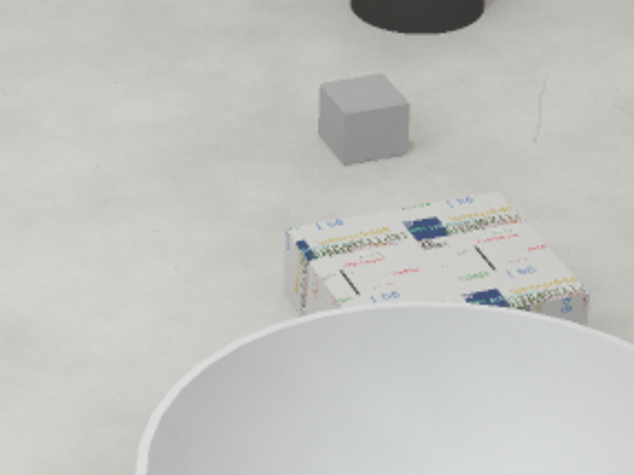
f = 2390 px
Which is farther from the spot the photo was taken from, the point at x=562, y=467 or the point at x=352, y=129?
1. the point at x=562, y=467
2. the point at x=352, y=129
2
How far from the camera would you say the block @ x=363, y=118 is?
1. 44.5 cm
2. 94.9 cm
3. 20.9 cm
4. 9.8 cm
2
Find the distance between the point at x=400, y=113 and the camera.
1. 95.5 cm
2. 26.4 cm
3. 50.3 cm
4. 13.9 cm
1
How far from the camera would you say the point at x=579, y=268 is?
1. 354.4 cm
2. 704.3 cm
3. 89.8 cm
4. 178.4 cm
3
